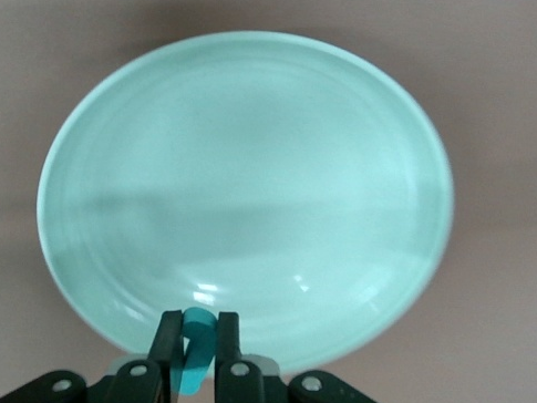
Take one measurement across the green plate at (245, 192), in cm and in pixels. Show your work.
Physical span ≈ 19.4 cm
Opposite edges: (41, 173), (451, 222)
Span in pixels = √((451 - 41)² + (222 - 173)²) = 413 px
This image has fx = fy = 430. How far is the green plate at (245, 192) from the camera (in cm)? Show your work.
Distance = focal length × physical span / span in pixels = 430 × 19.4 / 413 = 20.2 cm
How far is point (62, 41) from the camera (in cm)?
18.9
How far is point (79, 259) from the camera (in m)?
0.22
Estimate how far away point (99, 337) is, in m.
0.27
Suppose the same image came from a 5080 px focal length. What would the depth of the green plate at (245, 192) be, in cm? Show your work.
Distance = focal length × physical span / span in pixels = 5080 × 19.4 / 413 = 238.6 cm
